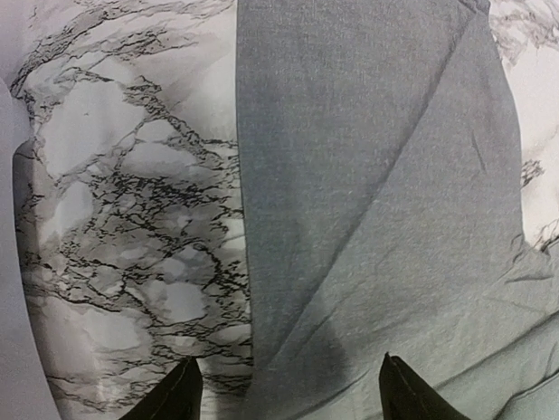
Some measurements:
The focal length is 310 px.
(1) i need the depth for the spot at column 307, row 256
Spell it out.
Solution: Six inches.
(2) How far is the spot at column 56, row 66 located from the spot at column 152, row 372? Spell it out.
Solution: Seven inches.
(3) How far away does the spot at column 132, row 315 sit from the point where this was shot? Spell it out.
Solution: Five inches.
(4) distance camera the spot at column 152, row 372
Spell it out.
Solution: Six inches.
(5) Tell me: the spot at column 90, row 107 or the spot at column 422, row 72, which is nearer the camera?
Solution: The spot at column 90, row 107.
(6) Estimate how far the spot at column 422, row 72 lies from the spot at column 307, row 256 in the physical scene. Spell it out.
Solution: Five inches.
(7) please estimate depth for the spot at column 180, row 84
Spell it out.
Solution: Five inches.
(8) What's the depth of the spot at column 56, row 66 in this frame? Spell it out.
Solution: Five inches.
